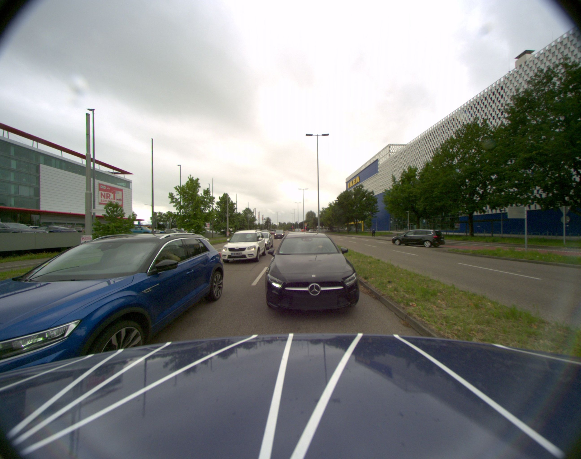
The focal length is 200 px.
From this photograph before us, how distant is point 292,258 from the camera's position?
580cm

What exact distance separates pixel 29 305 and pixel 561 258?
60.0 feet

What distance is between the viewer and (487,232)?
39.7 m

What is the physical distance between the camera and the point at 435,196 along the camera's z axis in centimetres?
2852

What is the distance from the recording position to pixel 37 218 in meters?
60.1

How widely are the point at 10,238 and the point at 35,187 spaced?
2793 inches

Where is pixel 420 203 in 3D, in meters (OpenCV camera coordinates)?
(22.32, -4.96, 35.33)

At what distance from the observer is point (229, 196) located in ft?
162

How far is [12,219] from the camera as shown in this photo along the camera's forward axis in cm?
5176

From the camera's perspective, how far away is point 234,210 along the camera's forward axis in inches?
1925

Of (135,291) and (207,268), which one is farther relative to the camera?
(207,268)

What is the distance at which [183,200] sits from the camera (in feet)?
103

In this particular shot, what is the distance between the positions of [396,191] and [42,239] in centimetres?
4671

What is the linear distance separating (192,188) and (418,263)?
32.4 meters

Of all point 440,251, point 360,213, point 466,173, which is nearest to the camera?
point 440,251

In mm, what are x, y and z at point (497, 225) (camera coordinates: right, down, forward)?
(38221, -1123, 37881)

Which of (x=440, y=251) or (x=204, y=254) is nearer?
(x=204, y=254)

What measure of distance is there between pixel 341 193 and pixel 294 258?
68325 mm

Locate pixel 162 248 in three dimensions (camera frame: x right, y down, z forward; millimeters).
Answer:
(-2085, 273, 3284)

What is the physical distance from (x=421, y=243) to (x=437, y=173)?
1641 centimetres

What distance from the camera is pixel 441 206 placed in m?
34.1

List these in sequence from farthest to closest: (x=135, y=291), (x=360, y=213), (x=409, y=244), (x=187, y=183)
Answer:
(x=360, y=213) → (x=187, y=183) → (x=409, y=244) → (x=135, y=291)
